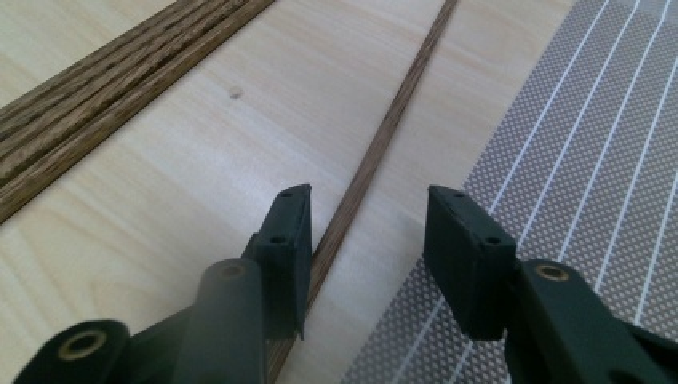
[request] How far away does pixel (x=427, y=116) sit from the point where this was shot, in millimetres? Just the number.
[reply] 137
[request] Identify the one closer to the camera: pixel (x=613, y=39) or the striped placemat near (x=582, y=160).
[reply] striped placemat near (x=582, y=160)
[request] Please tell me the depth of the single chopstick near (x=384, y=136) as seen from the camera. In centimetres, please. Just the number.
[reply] 13.1
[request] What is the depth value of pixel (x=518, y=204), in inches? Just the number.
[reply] 4.7
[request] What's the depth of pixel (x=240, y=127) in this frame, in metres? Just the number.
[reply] 0.131
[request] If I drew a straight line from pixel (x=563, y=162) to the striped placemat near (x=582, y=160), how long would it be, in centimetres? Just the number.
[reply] 0.8
